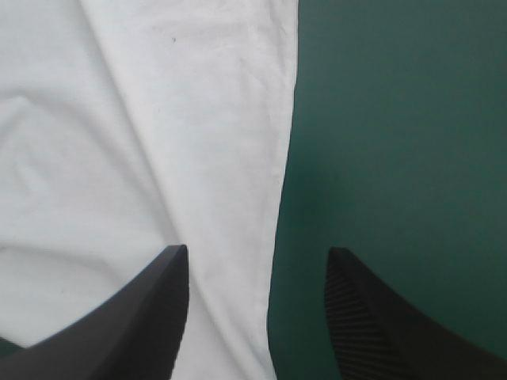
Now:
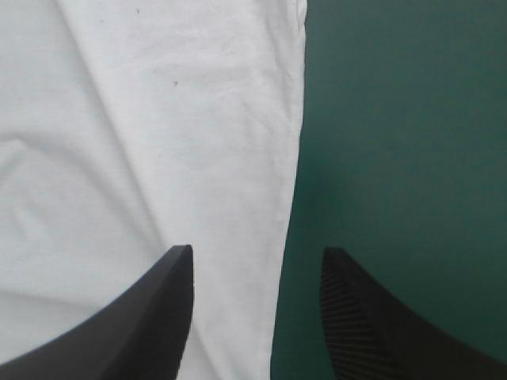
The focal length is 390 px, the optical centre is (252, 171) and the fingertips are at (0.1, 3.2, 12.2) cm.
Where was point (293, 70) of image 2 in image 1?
[287, 25]
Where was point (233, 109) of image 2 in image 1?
[229, 65]
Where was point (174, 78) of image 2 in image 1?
[173, 35]
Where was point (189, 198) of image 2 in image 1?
[188, 153]
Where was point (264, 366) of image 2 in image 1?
[261, 318]
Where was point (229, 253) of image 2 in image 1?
[226, 208]
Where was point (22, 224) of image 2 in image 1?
[24, 180]
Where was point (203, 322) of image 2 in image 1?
[201, 272]
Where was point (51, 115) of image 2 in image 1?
[54, 72]
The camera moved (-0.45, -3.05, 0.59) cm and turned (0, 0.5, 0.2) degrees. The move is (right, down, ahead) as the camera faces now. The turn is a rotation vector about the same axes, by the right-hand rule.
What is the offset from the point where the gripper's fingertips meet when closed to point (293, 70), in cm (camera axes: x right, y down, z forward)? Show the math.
Same point in image 1: (287, 25)
Lens distortion: small
With the camera's turn undone = (287, 25) rotated by (0, -0.5, -0.2) degrees = (283, 25)
Parallax in y = 25 - 70 = -45 px
Pixels from centre = 25 - 171 = -146 px
Depth = (focal length * move down - pixels from centre * move ahead) / parallax = (390 * (-3.05) - (-146) * 0.59) / (-45) = (-1189.5 - (-86.14)) / (-45) = -1103.36 / (-45) = 24.5 cm
Right of the camera = (x - centre x) * depth / focal length = (293 - 252) * 24.5 / 390 = 2.6 cm
Down from the camera = (y - centre y) * depth / focal length = (70 - 171) * 24.5 / 390 = -6.3 cm
From the fingertips = (right, down, depth) - fingertips = (2.6, -6.3, 24.5) - (0.1, 3.2, 12.2) = (2.5, -9.5, 12.3) cm
If I closed now, would that point be between the fingertips? no
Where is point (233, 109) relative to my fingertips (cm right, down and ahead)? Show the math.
Same point in image 1: (229, 65)
Lens distortion: small
With the camera's turn undone = (229, 65) rotated by (0, -0.5, -0.2) degrees = (225, 65)
Parallax in y = 65 - 109 = -44 px
Pixels from centre = 65 - 171 = -106 px
Depth = (focal length * move down - pixels from centre * move ahead) / parallax = (390 * (-3.05) - (-106) * 0.59) / (-44) = (-1189.5 - (-62.54)) / (-44) = -1126.96 / (-44) = 25.6 cm
Right of the camera = (x - centre x) * depth / focal length = (233 - 252) * 25.6 / 390 = -1.2 cm
Down from the camera = (y - centre y) * depth / focal length = (109 - 171) * 25.6 / 390 = -4.1 cm
From the fingertips = (right, down, depth) - fingertips = (-1.2, -4.1, 25.6) - (0.1, 3.2, 12.2) = (-1.3, -7.3, 13.4) cm
If I closed now, would that point be between the fingertips? no
